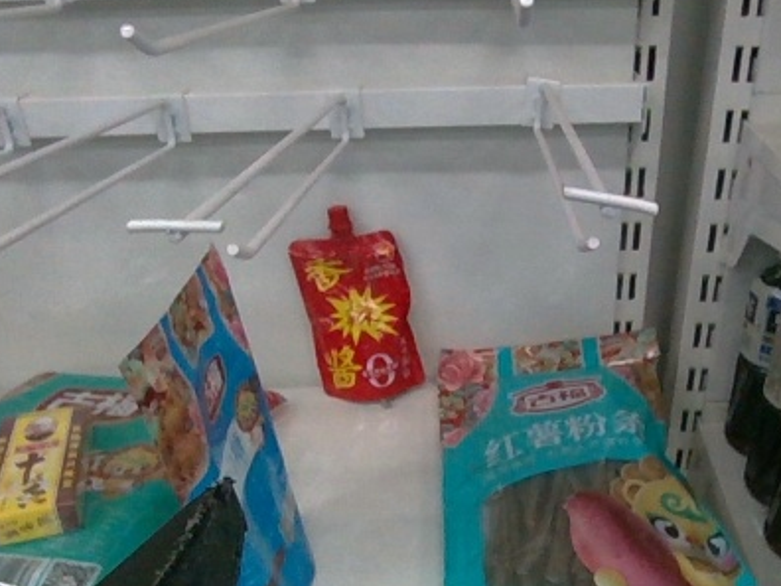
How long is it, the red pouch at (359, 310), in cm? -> Estimated 17.7 cm.
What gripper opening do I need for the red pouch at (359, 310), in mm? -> Around 92 mm across.
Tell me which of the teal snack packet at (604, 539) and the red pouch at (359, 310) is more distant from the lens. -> The red pouch, it's more distant.
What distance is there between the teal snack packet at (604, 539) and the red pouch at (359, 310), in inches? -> Estimated: 12.1 in.
